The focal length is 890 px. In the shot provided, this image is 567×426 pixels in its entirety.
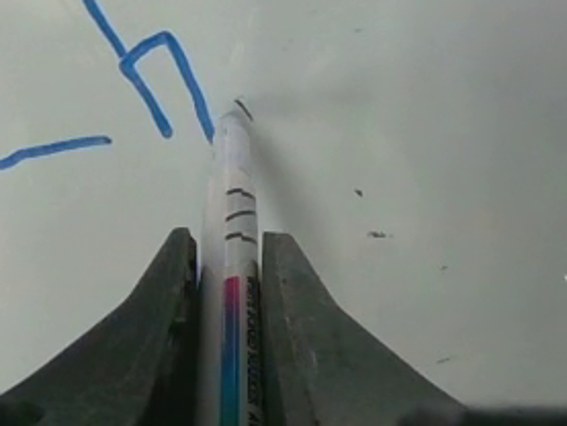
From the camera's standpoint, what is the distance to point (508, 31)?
190mm

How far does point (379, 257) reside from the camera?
22.4cm

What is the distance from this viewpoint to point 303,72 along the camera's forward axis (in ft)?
0.65

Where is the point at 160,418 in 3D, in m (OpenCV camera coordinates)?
(-0.011, 0.018, 0.078)

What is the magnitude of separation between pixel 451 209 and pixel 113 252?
3.36 inches

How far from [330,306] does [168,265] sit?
0.090 feet

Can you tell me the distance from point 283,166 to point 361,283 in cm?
4.0

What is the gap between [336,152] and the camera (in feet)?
0.68

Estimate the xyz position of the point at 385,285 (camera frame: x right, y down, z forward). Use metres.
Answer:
(0.026, 0.018, 0.229)

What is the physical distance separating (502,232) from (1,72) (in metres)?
0.12

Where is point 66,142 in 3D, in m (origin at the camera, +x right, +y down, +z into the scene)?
(-0.053, -0.017, 0.211)

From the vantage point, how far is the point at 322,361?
93mm

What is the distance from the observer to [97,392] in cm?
8.3

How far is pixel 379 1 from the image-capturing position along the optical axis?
0.19 metres

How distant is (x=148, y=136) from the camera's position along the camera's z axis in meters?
0.21

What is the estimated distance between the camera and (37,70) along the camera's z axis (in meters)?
0.20

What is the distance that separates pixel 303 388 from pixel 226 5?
0.12 meters
